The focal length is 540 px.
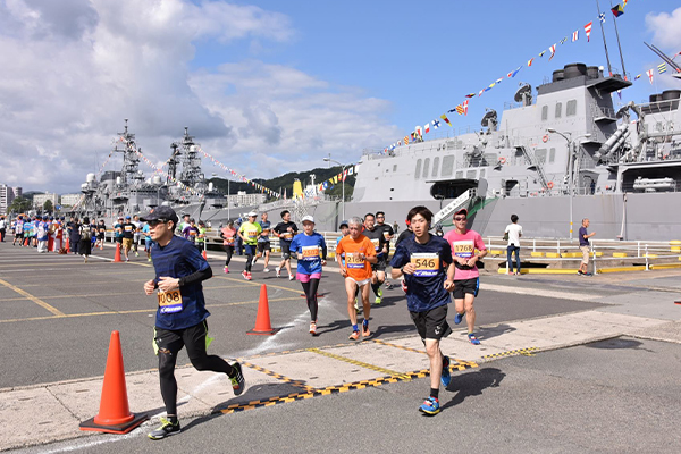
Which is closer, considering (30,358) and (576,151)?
(30,358)

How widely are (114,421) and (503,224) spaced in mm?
31553

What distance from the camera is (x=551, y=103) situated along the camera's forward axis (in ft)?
116

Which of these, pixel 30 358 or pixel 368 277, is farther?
pixel 368 277

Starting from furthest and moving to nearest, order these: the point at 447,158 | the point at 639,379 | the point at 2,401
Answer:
the point at 447,158, the point at 639,379, the point at 2,401

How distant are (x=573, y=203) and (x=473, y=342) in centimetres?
2514

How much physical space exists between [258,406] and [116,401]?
1.21 m

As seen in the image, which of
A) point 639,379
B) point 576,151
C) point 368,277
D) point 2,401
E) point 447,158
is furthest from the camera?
point 447,158

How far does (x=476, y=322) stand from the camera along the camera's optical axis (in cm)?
930

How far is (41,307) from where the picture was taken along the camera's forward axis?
10266 millimetres

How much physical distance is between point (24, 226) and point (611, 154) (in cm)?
3612

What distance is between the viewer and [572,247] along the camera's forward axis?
2270cm

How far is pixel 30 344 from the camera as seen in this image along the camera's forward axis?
23.7 feet

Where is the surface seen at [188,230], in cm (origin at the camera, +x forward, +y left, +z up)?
(1850, 515, -13)

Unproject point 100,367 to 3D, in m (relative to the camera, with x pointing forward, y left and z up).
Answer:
(6.18, 2.72, -1.59)

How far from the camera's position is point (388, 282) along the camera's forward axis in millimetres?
15469

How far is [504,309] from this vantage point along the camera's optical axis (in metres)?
10.8

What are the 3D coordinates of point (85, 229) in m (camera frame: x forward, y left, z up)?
(21.67, 10.14, -0.11)

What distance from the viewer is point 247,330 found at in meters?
8.45

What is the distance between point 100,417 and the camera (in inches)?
168

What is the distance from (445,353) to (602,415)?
8.32 ft

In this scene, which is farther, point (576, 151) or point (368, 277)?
point (576, 151)

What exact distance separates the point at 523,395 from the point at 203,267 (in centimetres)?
326
